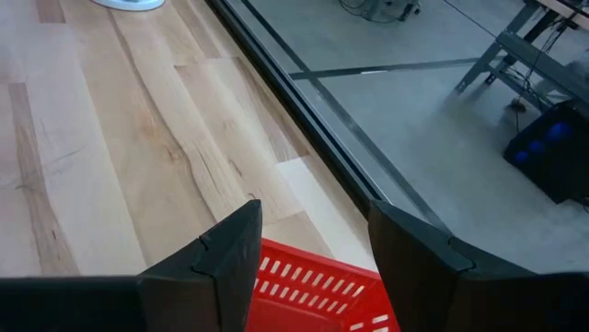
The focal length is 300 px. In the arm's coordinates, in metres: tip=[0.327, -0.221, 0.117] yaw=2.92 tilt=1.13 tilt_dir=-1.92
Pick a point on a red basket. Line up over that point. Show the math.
Red basket: at (317, 294)
Spot straight below the gripper: (258, 315)
Offset right in the image ≈ 0.035 m
Offset up in the image ≈ 0.010 m
Image right, in the arm's axes = (cos(yaw), sin(yaw)) = (cos(2.92), sin(2.92)) = (-0.976, 0.220)
Image up, in the arm's axes = (-sin(yaw), cos(yaw)) = (-0.220, -0.976)
Move = offset right * image right + offset up * image up = 0.035 * (-0.976, 0.220) + 0.010 * (-0.220, -0.976) = (-0.036, -0.002) m
Target = tip + move = (0.327, -0.221) + (-0.036, -0.002) = (0.291, -0.223) m
Length of the move = sqrt((-0.036)^2 + (-0.002)^2) = 0.036 m
Lined up to begin with (within 0.02 m)? 0.036 >= 0.02, so no
